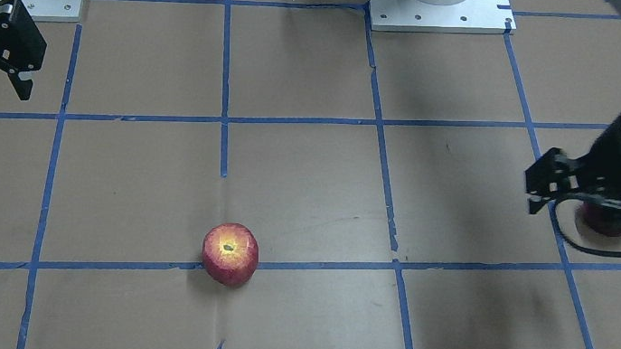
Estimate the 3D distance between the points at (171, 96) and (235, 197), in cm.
20.5
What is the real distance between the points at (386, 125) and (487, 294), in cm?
29.4
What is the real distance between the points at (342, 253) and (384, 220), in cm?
8.2
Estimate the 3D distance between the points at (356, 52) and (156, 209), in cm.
42.4
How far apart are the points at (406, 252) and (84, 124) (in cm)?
51.1
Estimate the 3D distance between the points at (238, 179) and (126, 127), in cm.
19.3
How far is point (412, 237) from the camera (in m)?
0.890
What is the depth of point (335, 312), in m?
0.828
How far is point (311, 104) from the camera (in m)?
0.993
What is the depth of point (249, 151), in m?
0.946
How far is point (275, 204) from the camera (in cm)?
90.0
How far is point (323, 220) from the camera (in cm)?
89.4
